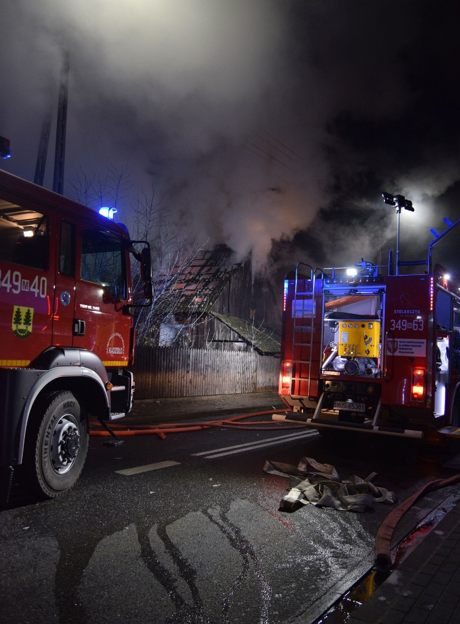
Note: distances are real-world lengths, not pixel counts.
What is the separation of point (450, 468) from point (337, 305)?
3.41 metres

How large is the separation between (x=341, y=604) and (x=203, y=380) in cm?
1382

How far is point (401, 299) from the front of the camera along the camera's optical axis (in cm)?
757

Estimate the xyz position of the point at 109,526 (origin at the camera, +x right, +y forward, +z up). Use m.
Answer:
(-1.05, 4.17, -1.87)

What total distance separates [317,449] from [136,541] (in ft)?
15.7

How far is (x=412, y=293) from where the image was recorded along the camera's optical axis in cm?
751

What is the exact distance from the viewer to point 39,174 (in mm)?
11102

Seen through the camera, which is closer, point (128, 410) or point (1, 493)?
point (1, 493)

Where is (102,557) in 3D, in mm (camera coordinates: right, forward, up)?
(-946, 3547, -1817)

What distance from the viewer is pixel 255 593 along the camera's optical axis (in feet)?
10.3

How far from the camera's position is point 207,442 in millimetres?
8422

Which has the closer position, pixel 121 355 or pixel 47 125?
pixel 121 355

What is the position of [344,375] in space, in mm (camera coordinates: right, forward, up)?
(1937, 8078, -1066)

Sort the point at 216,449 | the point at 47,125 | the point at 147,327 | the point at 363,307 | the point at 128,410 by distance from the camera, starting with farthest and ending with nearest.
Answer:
the point at 147,327 → the point at 47,125 → the point at 363,307 → the point at 216,449 → the point at 128,410

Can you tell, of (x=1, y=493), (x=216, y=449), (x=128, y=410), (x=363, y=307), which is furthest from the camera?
(x=363, y=307)

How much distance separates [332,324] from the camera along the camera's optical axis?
30.0 ft

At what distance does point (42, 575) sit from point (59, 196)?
11.7 ft

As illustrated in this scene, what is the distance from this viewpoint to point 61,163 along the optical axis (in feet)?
35.0

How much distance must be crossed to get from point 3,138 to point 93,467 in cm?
411

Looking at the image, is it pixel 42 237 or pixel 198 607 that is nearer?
pixel 198 607

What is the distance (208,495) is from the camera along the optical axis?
17.1 ft

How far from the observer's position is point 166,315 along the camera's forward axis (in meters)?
15.8

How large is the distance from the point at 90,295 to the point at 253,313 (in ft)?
74.7
